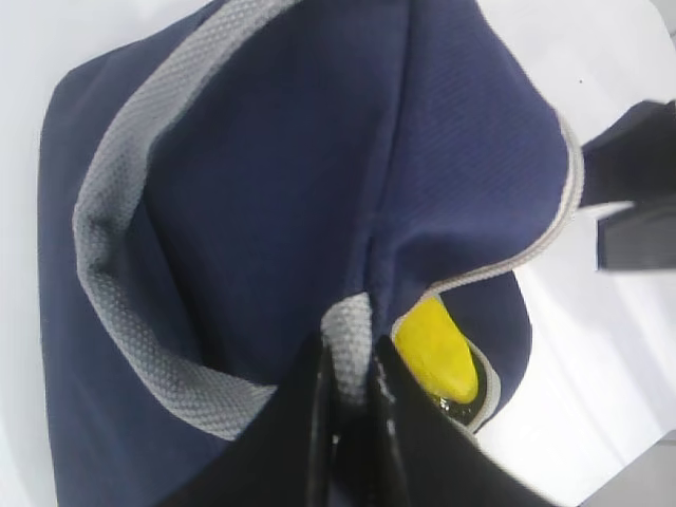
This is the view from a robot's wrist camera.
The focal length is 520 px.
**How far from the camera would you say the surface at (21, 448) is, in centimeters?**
27.6 centimeters

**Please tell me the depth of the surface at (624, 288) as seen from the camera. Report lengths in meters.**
0.652 meters

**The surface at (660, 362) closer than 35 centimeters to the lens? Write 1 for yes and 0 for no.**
0

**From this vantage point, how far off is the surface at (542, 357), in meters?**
0.532 meters

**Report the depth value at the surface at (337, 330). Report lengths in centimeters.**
9.7 centimeters

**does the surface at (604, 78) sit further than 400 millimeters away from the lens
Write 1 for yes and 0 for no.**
1

